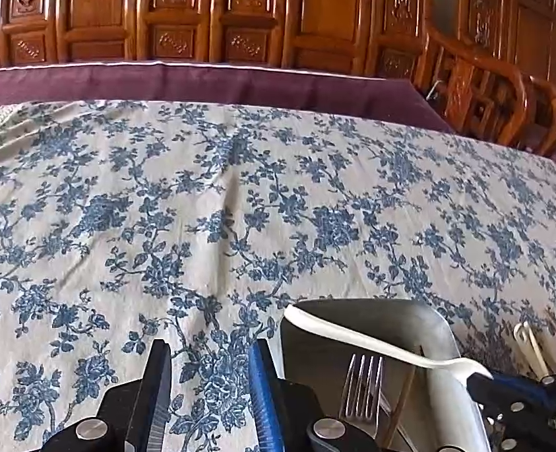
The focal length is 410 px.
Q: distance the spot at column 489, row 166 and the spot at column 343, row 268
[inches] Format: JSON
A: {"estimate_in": 16.2}
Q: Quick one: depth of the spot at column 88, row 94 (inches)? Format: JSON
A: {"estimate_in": 34.2}
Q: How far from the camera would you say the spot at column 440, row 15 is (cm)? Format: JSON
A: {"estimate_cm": 118.6}
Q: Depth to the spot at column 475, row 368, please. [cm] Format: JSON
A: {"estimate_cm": 20.9}
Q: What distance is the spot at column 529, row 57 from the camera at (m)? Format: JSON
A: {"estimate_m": 1.223}
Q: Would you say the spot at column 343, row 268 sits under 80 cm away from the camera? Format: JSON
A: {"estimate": true}
